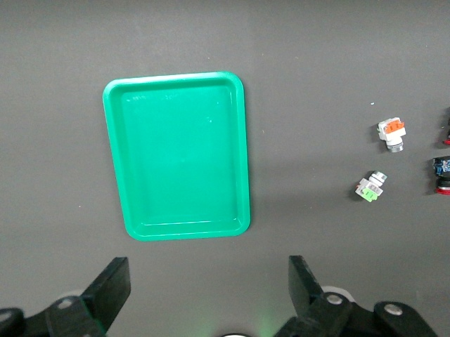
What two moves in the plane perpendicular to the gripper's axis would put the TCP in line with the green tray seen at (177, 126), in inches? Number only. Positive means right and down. (-3.5, -4.7)
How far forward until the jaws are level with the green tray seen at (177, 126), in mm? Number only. 392
